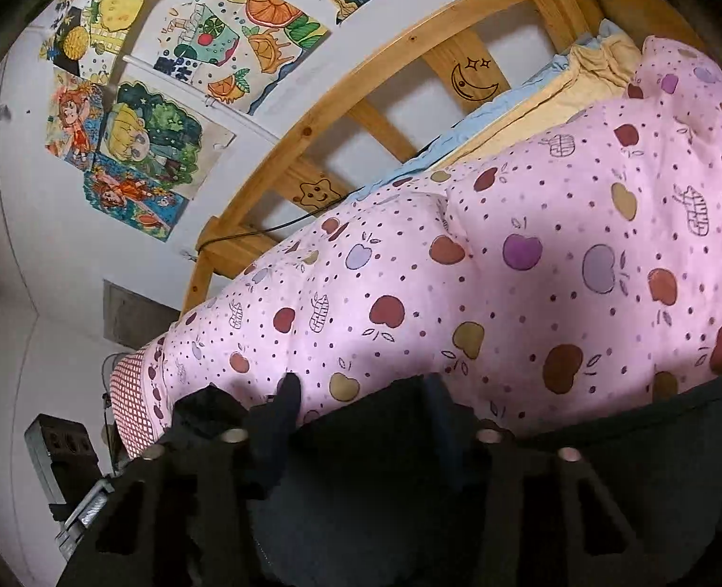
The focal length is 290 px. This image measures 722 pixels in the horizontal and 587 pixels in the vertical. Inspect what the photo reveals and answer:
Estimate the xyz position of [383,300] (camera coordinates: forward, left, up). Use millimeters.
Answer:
(135, -10, -3)

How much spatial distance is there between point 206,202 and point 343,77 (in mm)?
492

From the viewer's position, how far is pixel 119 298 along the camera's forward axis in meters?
1.062

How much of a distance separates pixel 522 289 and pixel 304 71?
0.588 meters

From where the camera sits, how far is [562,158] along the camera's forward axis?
97 mm

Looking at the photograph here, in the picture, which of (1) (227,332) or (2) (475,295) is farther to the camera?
(1) (227,332)

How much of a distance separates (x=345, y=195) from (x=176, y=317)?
1.098m

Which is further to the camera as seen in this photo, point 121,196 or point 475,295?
point 121,196

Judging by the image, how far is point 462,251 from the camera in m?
0.122

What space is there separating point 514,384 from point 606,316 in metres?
0.045

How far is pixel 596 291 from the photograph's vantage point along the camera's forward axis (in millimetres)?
80

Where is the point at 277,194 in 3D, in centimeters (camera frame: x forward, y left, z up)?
(66.8, 20.4, 24.4)

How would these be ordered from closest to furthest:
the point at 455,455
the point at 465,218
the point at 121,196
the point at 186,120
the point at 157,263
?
1. the point at 455,455
2. the point at 465,218
3. the point at 186,120
4. the point at 121,196
5. the point at 157,263

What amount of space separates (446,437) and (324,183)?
2.072 feet

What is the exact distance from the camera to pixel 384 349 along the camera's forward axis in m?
0.131

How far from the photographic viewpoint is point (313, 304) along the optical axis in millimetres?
165

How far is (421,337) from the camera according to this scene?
0.123 meters

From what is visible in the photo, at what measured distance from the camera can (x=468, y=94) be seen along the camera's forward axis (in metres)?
0.438

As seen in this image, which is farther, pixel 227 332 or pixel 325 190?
pixel 325 190

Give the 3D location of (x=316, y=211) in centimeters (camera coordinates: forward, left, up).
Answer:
(69.0, 10.7, 20.2)

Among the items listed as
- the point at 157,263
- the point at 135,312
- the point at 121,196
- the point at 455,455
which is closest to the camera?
the point at 455,455

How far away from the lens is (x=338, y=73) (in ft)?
1.508

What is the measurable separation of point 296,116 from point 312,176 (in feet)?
0.474
